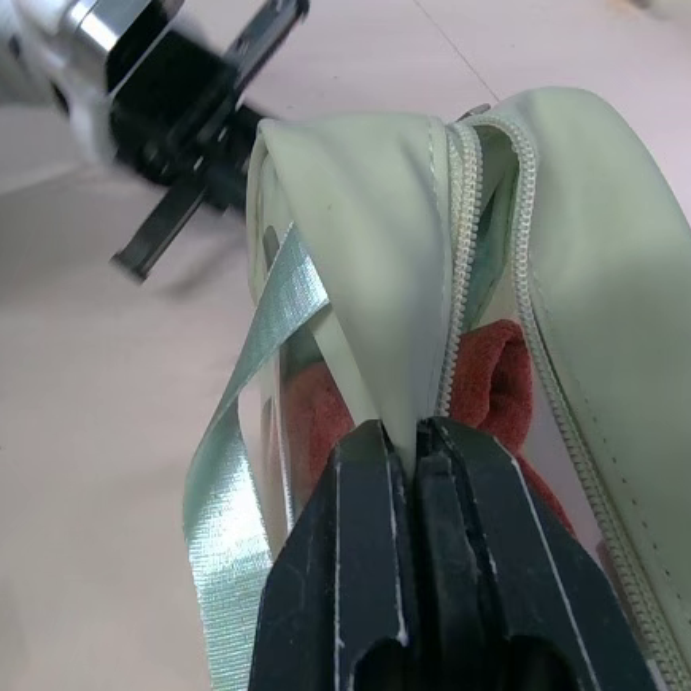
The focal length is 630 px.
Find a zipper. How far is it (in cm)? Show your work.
Location: (464, 143)
Opposite edges: (457, 365), (466, 123)
Size in the image = sqrt((466 - 457)^2 + (365 - 123)^2) = 242 px
Real size ≈ 4.6 cm
Distance = focal length * real size / size in the image = 630 * 4.6 / 242 = 12.0 cm
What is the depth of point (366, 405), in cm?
9.7
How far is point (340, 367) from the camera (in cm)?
10.5
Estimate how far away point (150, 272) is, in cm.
27.7
